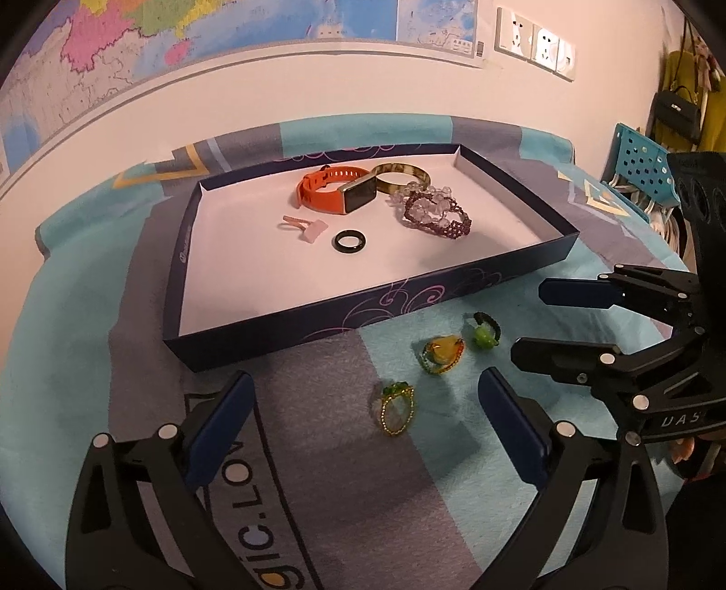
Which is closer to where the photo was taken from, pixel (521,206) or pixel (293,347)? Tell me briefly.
The nearer one is pixel (293,347).
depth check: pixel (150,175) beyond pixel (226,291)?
Yes
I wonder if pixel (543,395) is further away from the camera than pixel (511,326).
No
